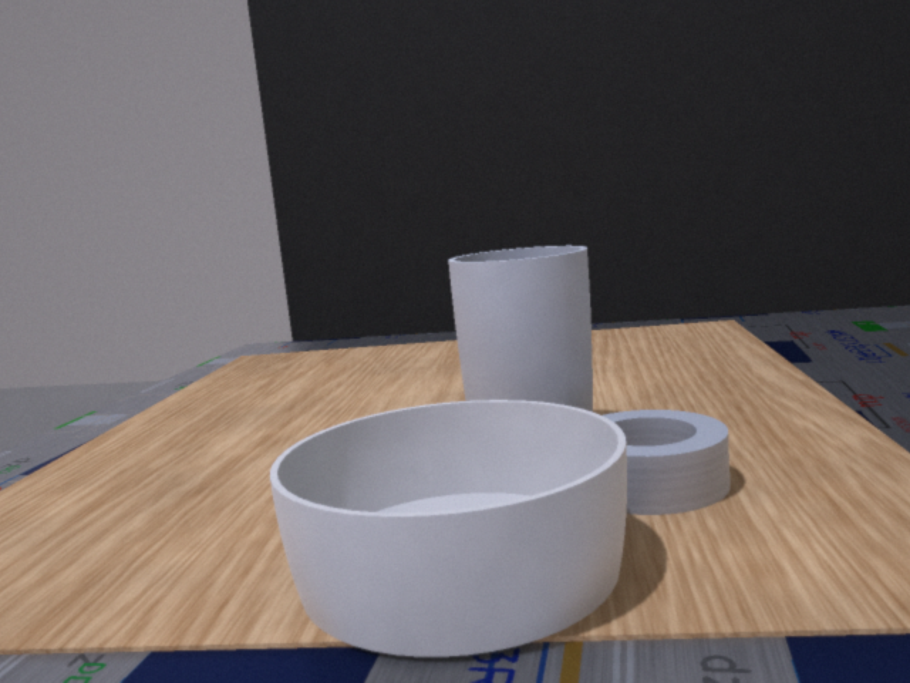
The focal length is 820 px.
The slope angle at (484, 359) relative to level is 88 degrees.
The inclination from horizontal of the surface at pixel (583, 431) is 88 degrees.
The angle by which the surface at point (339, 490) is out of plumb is 6 degrees.
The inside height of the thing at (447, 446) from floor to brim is 0.030 meters.
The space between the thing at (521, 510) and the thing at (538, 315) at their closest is 0.031 meters.
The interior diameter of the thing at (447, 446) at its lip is 0.092 meters.
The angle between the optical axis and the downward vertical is 80 degrees.
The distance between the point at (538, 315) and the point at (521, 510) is 0.123 meters.
